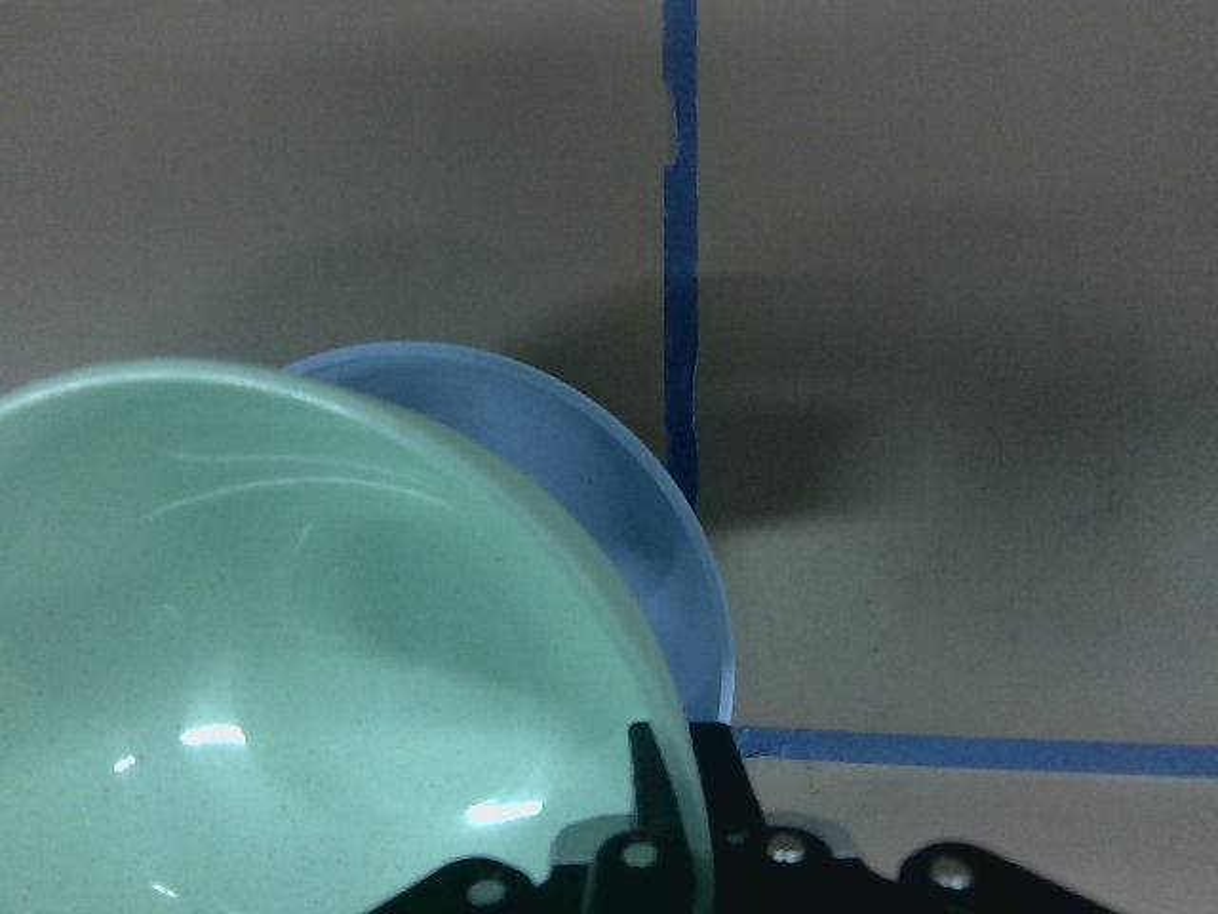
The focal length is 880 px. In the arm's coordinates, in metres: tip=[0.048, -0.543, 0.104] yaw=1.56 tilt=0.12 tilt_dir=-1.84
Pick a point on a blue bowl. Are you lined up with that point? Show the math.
Blue bowl: pixel (571, 476)
Going straight down, the gripper lands at: (697, 650)
Offset right in the image ≈ -0.036 m
Offset up in the image ≈ 0.045 m
Image right, in the arm's axes = (cos(yaw), sin(yaw)) = (cos(1.56), sin(1.56)) = (0.011, 1.000)
Image up, in the arm's axes = (-sin(yaw), cos(yaw)) = (-1.000, 0.011)
Move = offset right × image right + offset up × image up = -0.036 × (0.011, 1.000) + 0.045 × (-1.000, 0.011) = (-0.045, -0.036) m
Goal = tip + move = (0.048, -0.543) + (-0.045, -0.036) = (0.003, -0.579) m
Length of the move = √((-0.045)² + (-0.036)²) = 0.058 m
Lined up (within 0.02 m)? 0.058 ≥ 0.02, so no
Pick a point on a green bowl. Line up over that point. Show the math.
Green bowl: pixel (286, 650)
Going straight down, the gripper lands at: (697, 650)
Offset right in the image ≈ -0.079 m
Offset up in the image ≈ 0.019 m
Image right, in the arm's axes = (cos(yaw), sin(yaw)) = (cos(1.56), sin(1.56)) = (0.011, 1.000)
Image up, in the arm's axes = (-sin(yaw), cos(yaw)) = (-1.000, 0.011)
Move = offset right × image right + offset up × image up = -0.079 × (0.011, 1.000) + 0.019 × (-1.000, 0.011) = (-0.020, -0.079) m
Goal = tip + move = (0.048, -0.543) + (-0.020, -0.079) = (0.028, -0.622) m
Length of the move = √((-0.020)² + (-0.079)²) = 0.081 m
Already lined up (within 0.02 m)? 0.081 ≥ 0.02, so no
